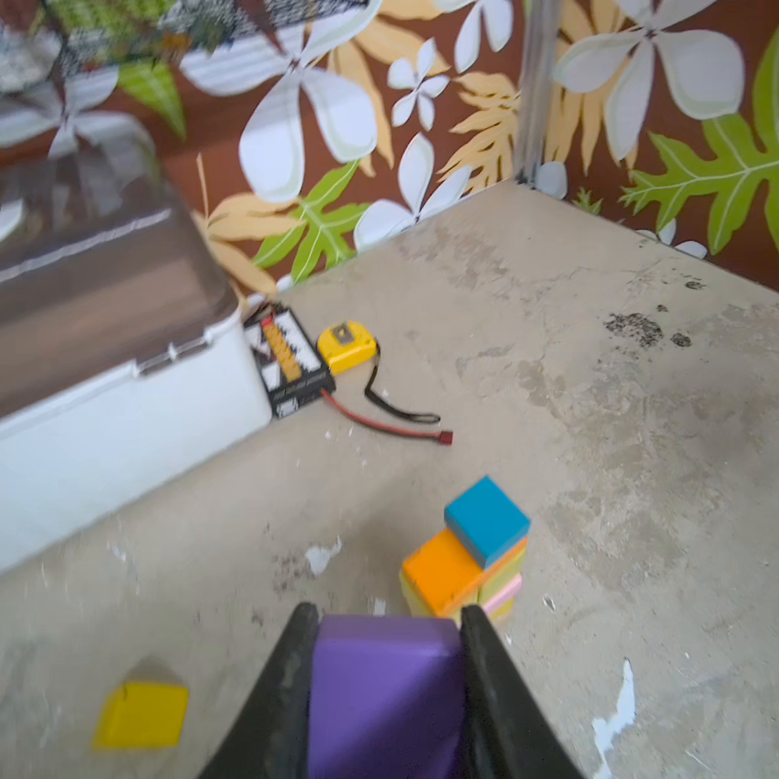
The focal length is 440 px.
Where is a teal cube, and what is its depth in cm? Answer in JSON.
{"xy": [489, 520], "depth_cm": 20.6}
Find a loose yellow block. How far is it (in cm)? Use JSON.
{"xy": [141, 712], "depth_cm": 27.1}
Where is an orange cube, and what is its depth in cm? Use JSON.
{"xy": [440, 569], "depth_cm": 20.8}
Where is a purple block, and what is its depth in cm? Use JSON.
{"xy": [385, 696], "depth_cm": 8.3}
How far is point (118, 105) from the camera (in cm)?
41.3
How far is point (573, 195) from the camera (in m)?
0.730
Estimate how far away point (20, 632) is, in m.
0.330
